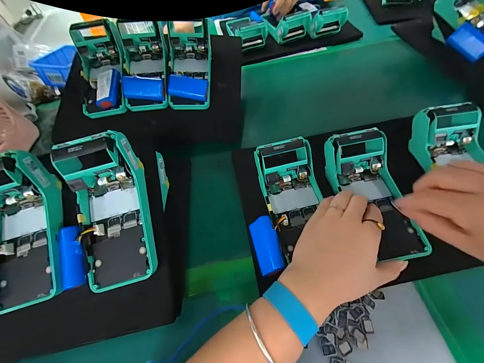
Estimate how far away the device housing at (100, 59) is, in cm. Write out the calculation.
Endpoints: (92, 20), (108, 116)
Actual size ~ 17.7 cm
Size in the image = sqrt((108 - 92)**2 + (116 - 20)**2) = 97 px
Focal length ~ 220 px
Distance = focal length * actual size / size in the image = 220 * 17.7 / 97 = 40.1 cm
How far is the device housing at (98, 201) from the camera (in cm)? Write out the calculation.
Endpoints: (87, 136), (131, 284)
Actual size ~ 18.4 cm
Size in the image = sqrt((131 - 87)**2 + (284 - 136)**2) = 154 px
Distance = focal length * actual size / size in the image = 220 * 18.4 / 154 = 26.3 cm
